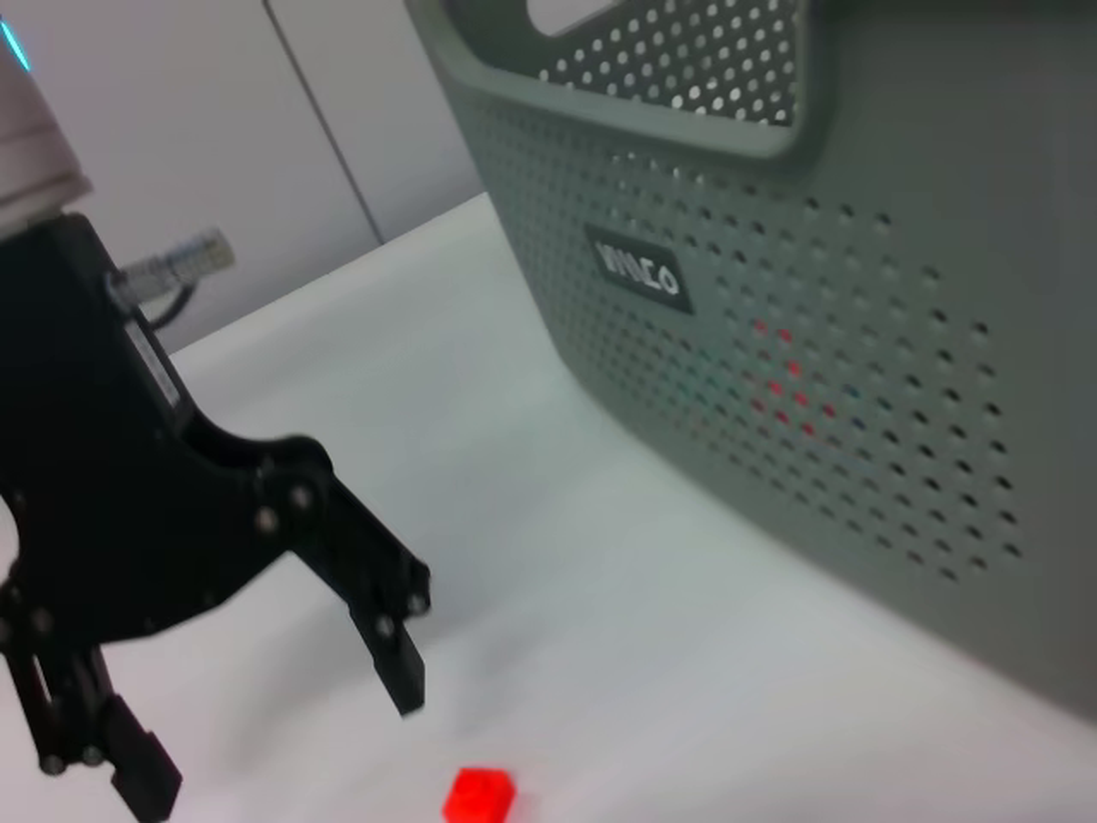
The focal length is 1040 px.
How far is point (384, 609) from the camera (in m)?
0.292
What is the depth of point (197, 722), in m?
0.376
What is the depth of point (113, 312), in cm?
24.4
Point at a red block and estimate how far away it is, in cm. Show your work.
Pixel: (482, 796)
Endpoints: (449, 795), (513, 795)
Apparent size = 513 - 449 = 64 px
True size ~ 1.8 cm
Depth = focal length * true size / apparent size = 1040 * 1.8 / 64 = 29.2 cm
